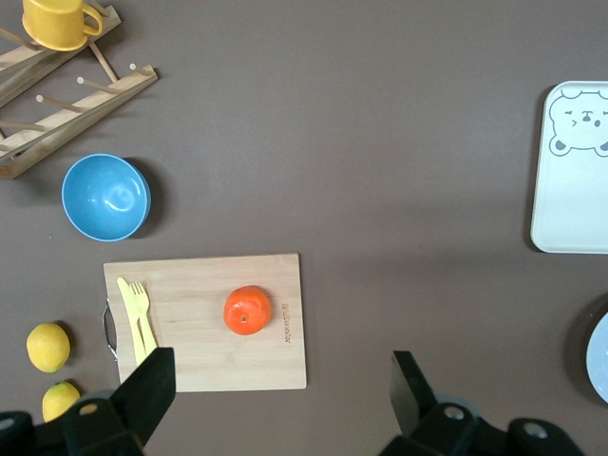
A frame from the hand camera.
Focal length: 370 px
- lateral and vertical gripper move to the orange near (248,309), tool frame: left 0.08 m, down 0.09 m
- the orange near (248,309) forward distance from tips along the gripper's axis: 0.39 m
